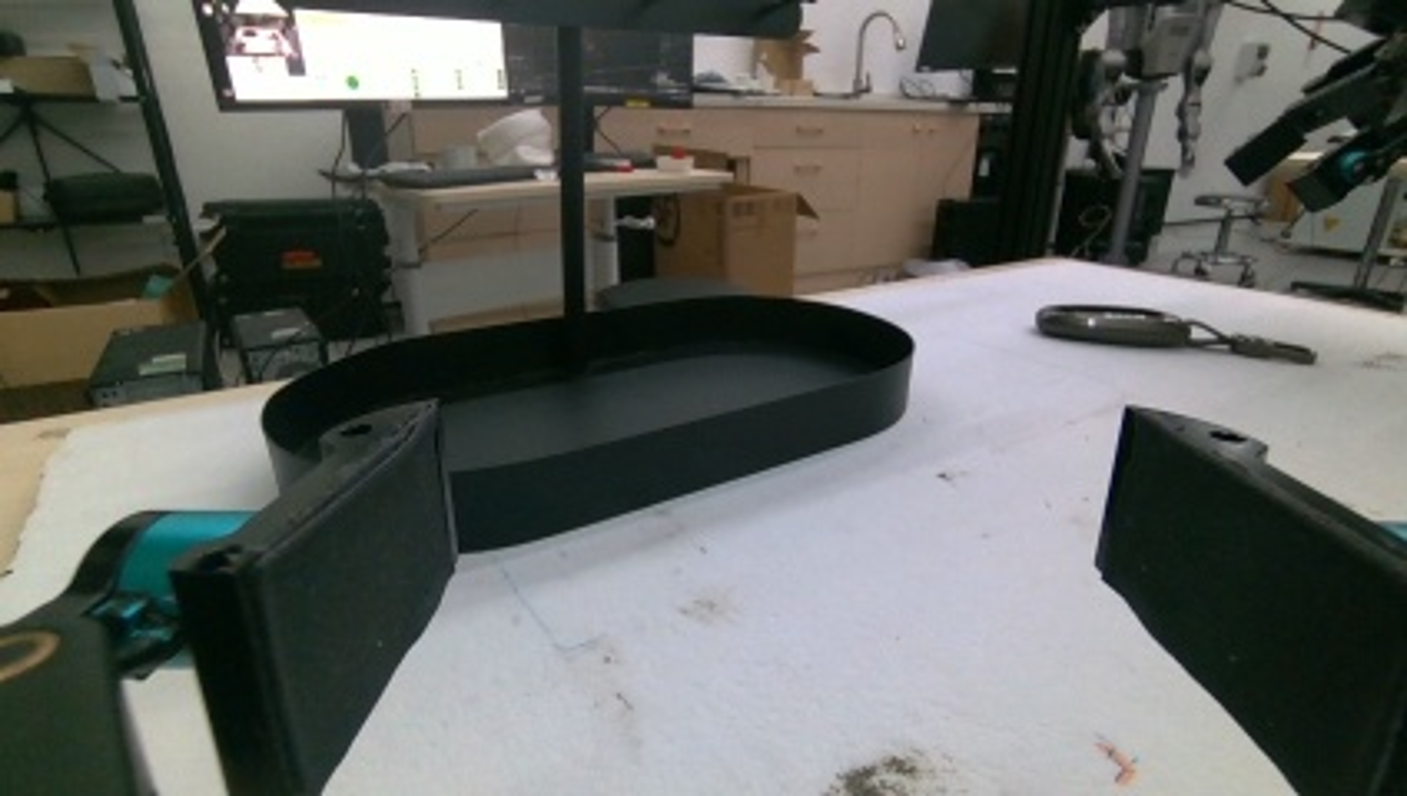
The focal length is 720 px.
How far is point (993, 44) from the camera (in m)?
2.75
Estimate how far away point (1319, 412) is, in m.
0.36
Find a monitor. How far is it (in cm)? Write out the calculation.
Location: (306, 58)
Edges: (207, 54), (502, 54)
Span in the image = 502 − 207 = 295 px
Real span ≈ 58.3 cm
Distance = focal length × real span ÷ span in the image = 720 × 58.3 ÷ 295 = 142.3 cm
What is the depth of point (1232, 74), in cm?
358.6
